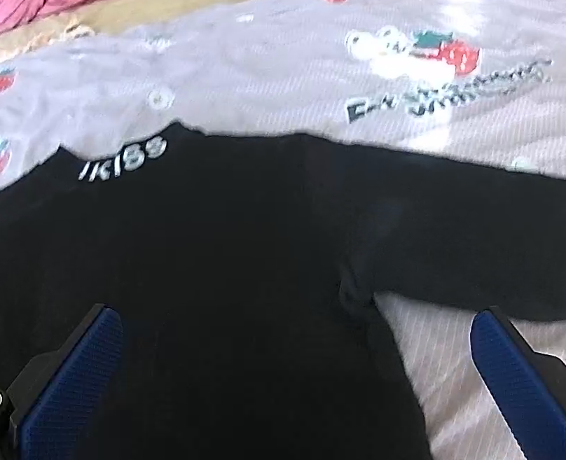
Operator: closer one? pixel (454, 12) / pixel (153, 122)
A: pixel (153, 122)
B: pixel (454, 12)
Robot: A
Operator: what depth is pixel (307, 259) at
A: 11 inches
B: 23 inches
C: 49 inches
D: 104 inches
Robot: A
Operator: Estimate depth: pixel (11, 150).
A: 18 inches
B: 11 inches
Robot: A
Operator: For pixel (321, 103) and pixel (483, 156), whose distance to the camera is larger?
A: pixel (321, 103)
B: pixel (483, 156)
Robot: A
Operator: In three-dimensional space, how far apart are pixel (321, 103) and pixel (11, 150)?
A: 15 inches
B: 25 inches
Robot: A
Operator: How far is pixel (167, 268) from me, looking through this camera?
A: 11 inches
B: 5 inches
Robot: A
